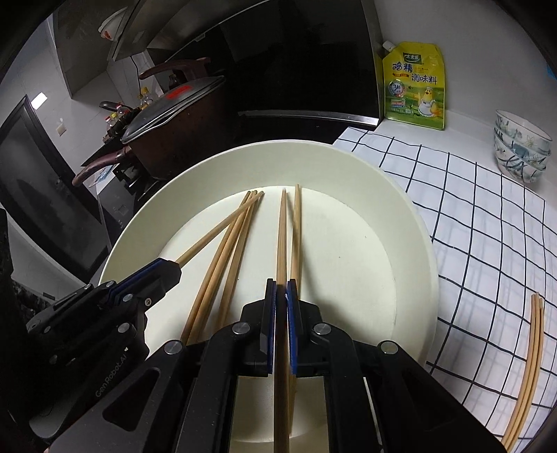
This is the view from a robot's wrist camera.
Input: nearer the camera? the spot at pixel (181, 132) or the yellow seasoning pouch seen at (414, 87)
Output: spot at pixel (181, 132)
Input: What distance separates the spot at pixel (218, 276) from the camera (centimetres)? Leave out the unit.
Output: 18.9
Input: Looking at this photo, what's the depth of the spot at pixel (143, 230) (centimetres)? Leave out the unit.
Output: 21.8
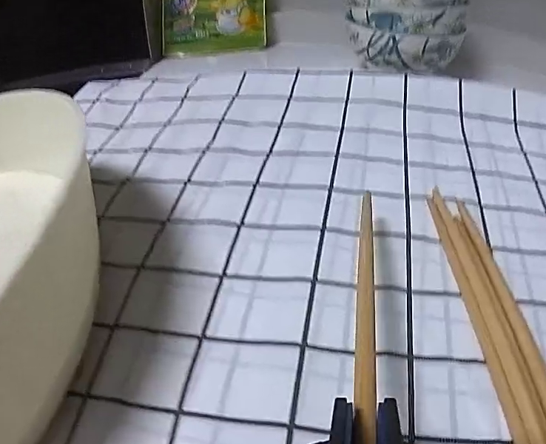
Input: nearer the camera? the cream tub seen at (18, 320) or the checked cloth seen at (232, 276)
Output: cream tub
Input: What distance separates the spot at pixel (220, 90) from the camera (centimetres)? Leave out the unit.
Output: 38.6
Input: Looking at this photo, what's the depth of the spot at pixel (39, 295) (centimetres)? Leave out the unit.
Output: 14.3
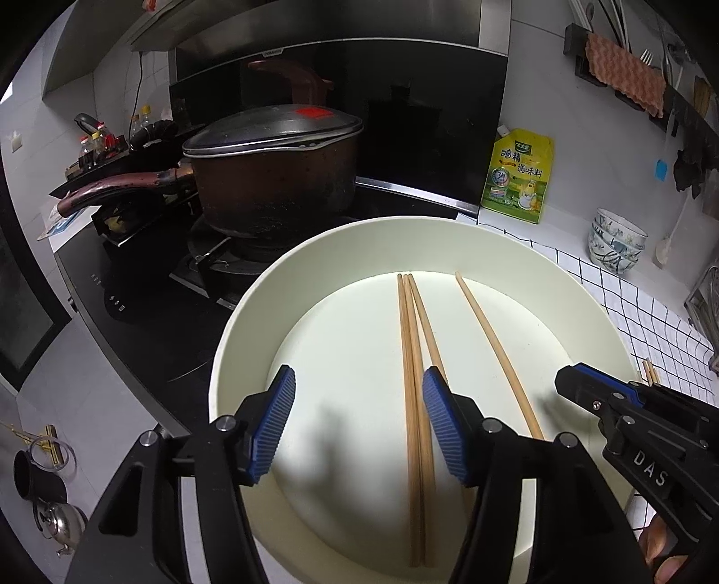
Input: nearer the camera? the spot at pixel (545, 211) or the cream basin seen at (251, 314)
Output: cream basin seen at (251, 314)
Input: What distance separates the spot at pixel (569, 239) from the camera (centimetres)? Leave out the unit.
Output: 42.0
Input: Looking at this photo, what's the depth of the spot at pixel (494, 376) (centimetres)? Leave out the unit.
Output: 18.8
